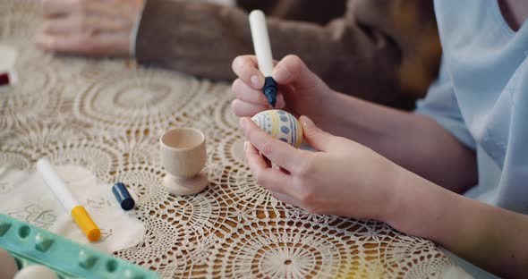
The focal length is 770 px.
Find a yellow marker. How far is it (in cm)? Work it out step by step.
Location: (68, 200)
Edges: (38, 160), (97, 240)
Size in the image = sqrt((97 - 38)^2 + (240 - 160)^2) = 99 px
Actual size: about 11.1 cm
Distance = focal length * actual size / size in the image = 770 * 11.1 / 99 = 86.3 cm
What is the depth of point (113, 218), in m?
0.844
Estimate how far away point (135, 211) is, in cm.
85.2
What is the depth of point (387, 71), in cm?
115.0
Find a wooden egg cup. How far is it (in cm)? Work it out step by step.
Location: (183, 161)
Edges: (182, 128), (186, 195)
Size in the image = sqrt((186 - 182)^2 + (195 - 128)^2) = 67 px
Actual size: about 7.6 cm
Distance = focal length * actual size / size in the image = 770 * 7.6 / 67 = 87.3 cm
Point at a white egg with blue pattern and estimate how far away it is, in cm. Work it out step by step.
Location: (280, 126)
Edges: (257, 114), (302, 138)
Size in the image = sqrt((302 - 257)^2 + (138 - 114)^2) = 51 px
Actual size: about 5.4 cm
Distance = focal length * actual size / size in the image = 770 * 5.4 / 51 = 81.5 cm
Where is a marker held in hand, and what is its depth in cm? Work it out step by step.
Location: (263, 54)
Edges: (255, 10), (273, 106)
Size in the image = sqrt((273 - 255)^2 + (106 - 10)^2) = 98 px
Actual size: about 11.5 cm
Distance = focal length * actual size / size in the image = 770 * 11.5 / 98 = 90.4 cm
